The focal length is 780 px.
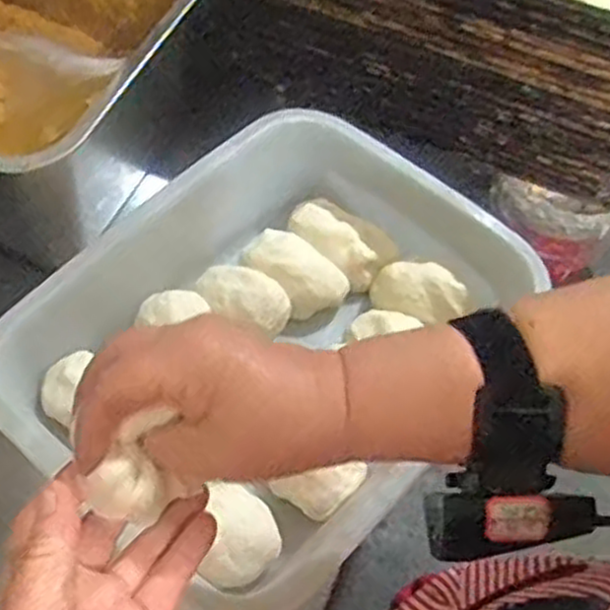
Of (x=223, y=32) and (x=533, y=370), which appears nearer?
(x=533, y=370)

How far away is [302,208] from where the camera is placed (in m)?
0.63

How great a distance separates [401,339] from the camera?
346mm

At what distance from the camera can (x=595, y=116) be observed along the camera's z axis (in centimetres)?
63.3

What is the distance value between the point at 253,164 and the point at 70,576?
0.41m

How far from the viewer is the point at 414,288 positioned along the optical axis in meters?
0.60

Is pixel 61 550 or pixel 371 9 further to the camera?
pixel 371 9

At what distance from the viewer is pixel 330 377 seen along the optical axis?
1.084 feet

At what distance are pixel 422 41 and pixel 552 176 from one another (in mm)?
168

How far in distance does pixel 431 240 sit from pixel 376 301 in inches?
2.49

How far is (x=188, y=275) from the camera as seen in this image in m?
0.61

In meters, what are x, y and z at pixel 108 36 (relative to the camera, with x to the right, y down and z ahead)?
(-0.181, -0.247, 0.724)

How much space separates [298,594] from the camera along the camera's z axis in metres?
0.43

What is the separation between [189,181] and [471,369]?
0.35 meters

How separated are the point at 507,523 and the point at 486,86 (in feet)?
1.36

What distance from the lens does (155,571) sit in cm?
33.6

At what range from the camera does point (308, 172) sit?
64.3 cm

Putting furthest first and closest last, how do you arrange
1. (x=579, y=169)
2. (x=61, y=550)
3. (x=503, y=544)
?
(x=579, y=169) → (x=503, y=544) → (x=61, y=550)

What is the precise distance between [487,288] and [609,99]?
0.17 m

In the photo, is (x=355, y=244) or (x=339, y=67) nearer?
(x=355, y=244)

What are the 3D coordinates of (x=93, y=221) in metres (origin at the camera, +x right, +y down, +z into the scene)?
(-0.167, -0.066, 0.613)

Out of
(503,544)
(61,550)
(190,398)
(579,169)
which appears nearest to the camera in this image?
(61,550)

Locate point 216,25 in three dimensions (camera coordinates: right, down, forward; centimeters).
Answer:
(-7.9, -24.8, 70.3)
